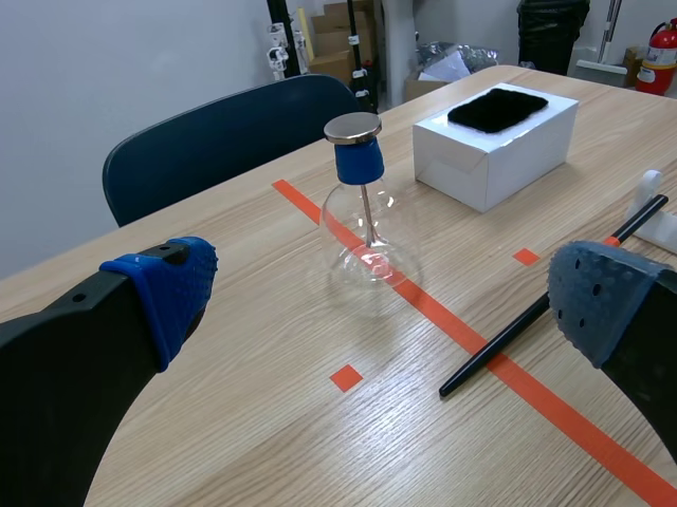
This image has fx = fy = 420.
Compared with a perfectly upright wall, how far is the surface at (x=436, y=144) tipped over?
Approximately 1 deg
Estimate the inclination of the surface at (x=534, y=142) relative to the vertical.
Approximately 1 deg
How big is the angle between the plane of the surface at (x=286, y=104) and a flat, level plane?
Approximately 57 deg
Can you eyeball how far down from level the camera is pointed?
Approximately 40 deg
